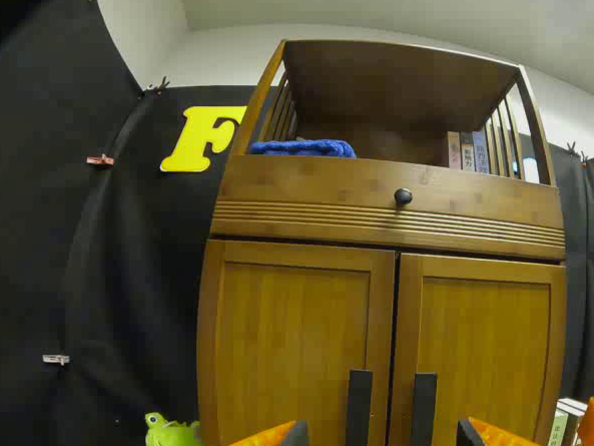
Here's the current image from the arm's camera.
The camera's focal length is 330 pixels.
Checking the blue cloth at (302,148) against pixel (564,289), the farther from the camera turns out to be the blue cloth at (302,148).
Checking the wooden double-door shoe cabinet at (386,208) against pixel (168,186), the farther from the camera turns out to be pixel (168,186).
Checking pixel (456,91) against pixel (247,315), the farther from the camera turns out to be pixel (456,91).
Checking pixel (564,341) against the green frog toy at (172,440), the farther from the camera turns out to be the green frog toy at (172,440).
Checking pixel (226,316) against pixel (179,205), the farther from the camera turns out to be pixel (179,205).
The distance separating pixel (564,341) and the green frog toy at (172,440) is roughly 0.748 meters.
